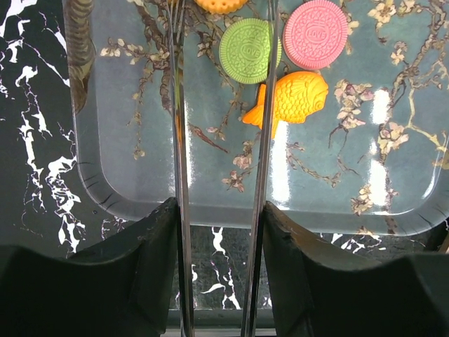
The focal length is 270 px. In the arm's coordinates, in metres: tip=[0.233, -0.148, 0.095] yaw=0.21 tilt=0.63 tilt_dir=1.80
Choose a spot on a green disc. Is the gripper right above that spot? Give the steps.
Green disc: pixel (247, 51)
Where the gripper would land: (224, 172)
Offset right in the picture ≈ 0.015 m
Offset up in the picture ≈ 0.091 m
Picture right, in the arm's axes = (cos(yaw), sin(yaw)) = (cos(0.21), sin(0.21)) = (0.978, 0.208)
Picture up, in the arm's axes = (-sin(yaw), cos(yaw)) = (-0.208, 0.978)
Move = offset right * picture right + offset up * picture up = 0.015 * (0.978, 0.208) + 0.091 * (-0.208, 0.978) = (-0.004, 0.092) m
Target = tip + move = (0.233, -0.148) + (-0.004, 0.092) = (0.229, -0.056) m
Length of the move = sqrt((-0.004)^2 + 0.092^2) = 0.092 m
Lined up (within 0.02 m)? 0.092 >= 0.02, so no
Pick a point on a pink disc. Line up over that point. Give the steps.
Pink disc: pixel (315, 34)
Where the gripper would land: (224, 172)
Offset right in the picture ≈ 0.063 m
Offset up in the picture ≈ 0.103 m
Picture right, in the arm's axes = (cos(yaw), sin(yaw)) = (cos(0.21), sin(0.21)) = (0.978, 0.208)
Picture up, in the arm's axes = (-sin(yaw), cos(yaw)) = (-0.208, 0.978)
Move = offset right * picture right + offset up * picture up = 0.063 * (0.978, 0.208) + 0.103 * (-0.208, 0.978) = (0.040, 0.114) m
Target = tip + move = (0.233, -0.148) + (0.040, 0.114) = (0.273, -0.034) m
Length of the move = sqrt(0.040^2 + 0.114^2) = 0.121 m
Already lined up (within 0.02 m)? 0.121 >= 0.02, so no
